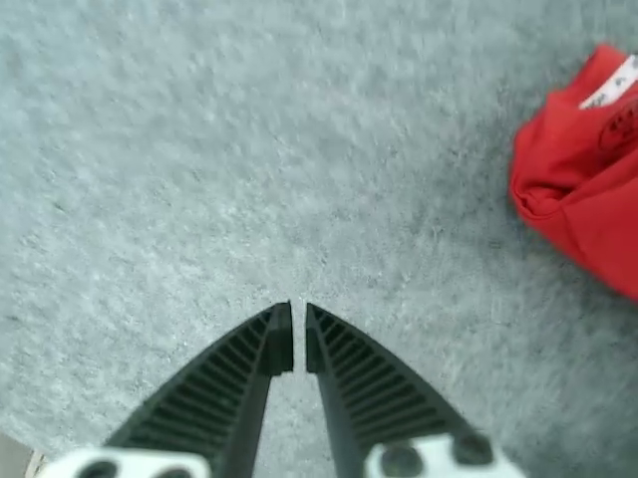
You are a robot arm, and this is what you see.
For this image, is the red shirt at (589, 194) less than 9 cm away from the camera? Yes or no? No.
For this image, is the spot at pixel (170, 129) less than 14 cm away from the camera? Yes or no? No.
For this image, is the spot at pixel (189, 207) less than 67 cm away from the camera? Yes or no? Yes.
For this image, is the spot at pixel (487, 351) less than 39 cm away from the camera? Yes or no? Yes.
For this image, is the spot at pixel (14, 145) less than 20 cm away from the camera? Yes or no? No.
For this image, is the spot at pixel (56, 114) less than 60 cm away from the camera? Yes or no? Yes.
